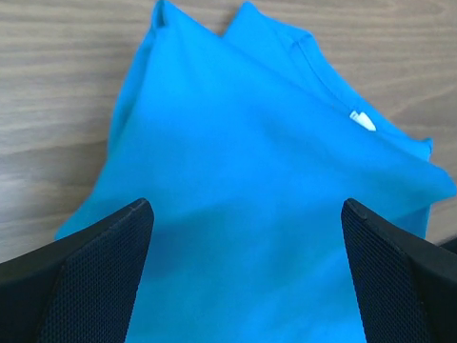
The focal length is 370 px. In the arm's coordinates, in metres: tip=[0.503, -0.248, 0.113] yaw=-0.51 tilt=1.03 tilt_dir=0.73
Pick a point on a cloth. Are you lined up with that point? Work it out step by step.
Cloth: at (246, 159)
Going straight down, the gripper lands at: (205, 202)
Gap right in the image ≈ 0.025 m
Gap up in the image ≈ 0.023 m
Image right, in the arm's axes = (cos(yaw), sin(yaw)) = (cos(-0.51), sin(-0.51)) = (0.873, -0.488)
Image up, in the arm's axes = (-sin(yaw), cos(yaw)) = (0.488, 0.873)
Move = gap right × image right + gap up × image up = 0.025 × (0.873, -0.488) + 0.023 × (0.488, 0.873) = (0.033, 0.008) m
New position = tip + move = (0.503, -0.248) + (0.033, 0.008) = (0.536, -0.240) m
Length of the move = √(0.033² + 0.008²) = 0.034 m
Lined up (within 0.02 m)? 0.034 ≥ 0.02, so no
